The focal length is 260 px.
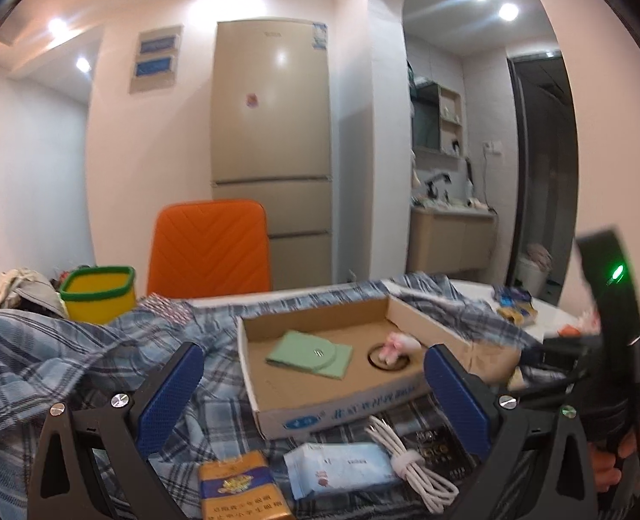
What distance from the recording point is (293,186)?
1.091m

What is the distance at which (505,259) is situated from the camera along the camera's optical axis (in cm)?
170.1

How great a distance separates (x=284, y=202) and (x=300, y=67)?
637mm

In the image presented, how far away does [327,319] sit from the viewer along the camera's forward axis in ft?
1.260

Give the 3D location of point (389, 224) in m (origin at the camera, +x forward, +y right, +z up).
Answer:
(1.372, 0.374, 0.194)

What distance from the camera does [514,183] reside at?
1.536 metres

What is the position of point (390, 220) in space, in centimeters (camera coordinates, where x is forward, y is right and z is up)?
(136.6, 37.8, 21.4)

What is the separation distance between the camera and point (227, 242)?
65.3 centimetres

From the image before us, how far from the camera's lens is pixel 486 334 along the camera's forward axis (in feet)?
1.081

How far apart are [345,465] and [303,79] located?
49.29 inches

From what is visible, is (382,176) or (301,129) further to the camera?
(382,176)

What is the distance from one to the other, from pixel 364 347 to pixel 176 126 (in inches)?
62.73

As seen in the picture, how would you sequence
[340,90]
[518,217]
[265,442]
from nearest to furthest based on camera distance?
[265,442], [340,90], [518,217]

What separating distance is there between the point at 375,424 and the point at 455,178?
2.237 metres

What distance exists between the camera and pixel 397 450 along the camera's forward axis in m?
0.154

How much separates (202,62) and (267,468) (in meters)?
1.860

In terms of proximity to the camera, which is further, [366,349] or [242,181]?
[242,181]

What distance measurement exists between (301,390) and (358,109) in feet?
4.808

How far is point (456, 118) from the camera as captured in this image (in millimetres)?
1769

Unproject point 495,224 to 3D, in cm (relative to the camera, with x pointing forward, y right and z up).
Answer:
(164.8, 131.5, 27.6)

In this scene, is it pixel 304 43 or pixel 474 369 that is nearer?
pixel 474 369

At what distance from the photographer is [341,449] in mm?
155

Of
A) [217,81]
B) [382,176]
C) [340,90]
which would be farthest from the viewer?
[340,90]
